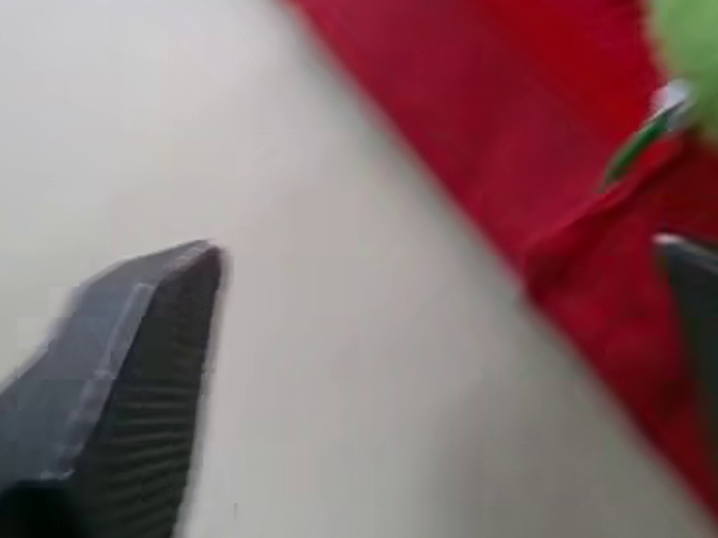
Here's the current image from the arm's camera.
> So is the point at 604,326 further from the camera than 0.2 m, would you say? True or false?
False.
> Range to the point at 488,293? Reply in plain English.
That's 0.150 m.
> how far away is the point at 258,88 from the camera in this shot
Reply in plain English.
0.196 m.
